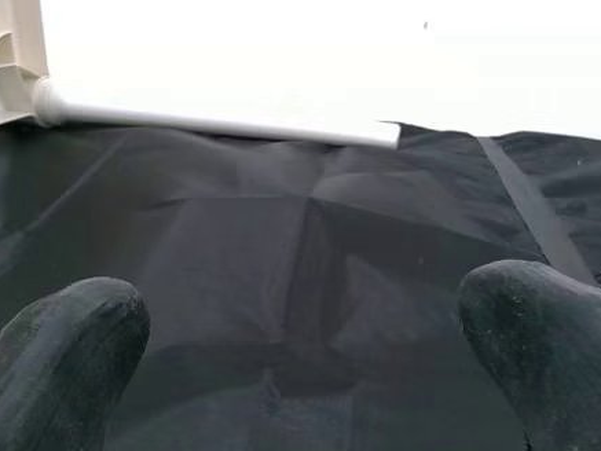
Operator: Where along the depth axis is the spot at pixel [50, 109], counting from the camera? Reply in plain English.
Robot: About 56.6 cm from the camera.
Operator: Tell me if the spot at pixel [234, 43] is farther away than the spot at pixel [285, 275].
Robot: Yes.
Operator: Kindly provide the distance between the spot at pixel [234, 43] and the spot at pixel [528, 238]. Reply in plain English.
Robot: My estimate is 39.3 cm.
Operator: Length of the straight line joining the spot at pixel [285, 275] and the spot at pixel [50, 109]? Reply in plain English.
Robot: Approximately 39.7 cm.
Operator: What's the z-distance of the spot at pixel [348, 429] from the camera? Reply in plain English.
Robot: Roughly 21.9 cm.
